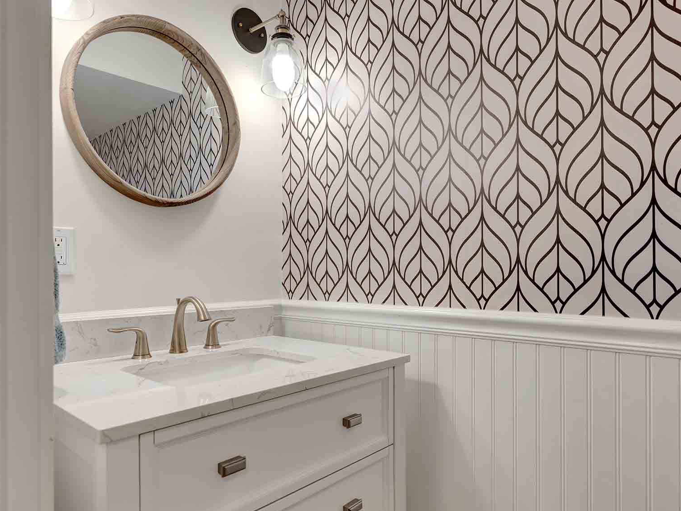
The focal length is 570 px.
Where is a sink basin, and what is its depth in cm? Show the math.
Pixel: (214, 365)
Opposite edges: (123, 370), (314, 358)
Apparent span = √((314 - 123)² + (370 - 358)²) = 191 px
True span ≈ 52.8 cm
Depth = focal length × true span / apparent span = 570 × 52.8 / 191 = 157.6 cm
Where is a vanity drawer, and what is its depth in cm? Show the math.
Pixel: (268, 451)
Opposite edges: (141, 508), (391, 395)
Apparent span = √((391 - 141)² + (508 - 395)²) = 274 px
True span ≈ 55.1 cm
Depth = focal length × true span / apparent span = 570 × 55.1 / 274 = 114.6 cm
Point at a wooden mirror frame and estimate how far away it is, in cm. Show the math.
Pixel: (193, 59)
Opposite edges: (86, 31), (224, 179)
Apparent span = √((224 - 86)² + (179 - 31)²) = 202 px
True span ≈ 56.8 cm
Depth = focal length × true span / apparent span = 570 × 56.8 / 202 = 160.3 cm
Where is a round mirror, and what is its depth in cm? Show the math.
Pixel: (150, 111)
Opposite edges: (90, 30), (211, 193)
Apparent span = √((211 - 90)² + (193 - 30)²) = 203 px
True span ≈ 56.6 cm
Depth = focal length × true span / apparent span = 570 × 56.6 / 203 = 158.9 cm
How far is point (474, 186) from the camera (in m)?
1.468
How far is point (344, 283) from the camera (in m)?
1.784
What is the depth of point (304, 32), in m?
1.892
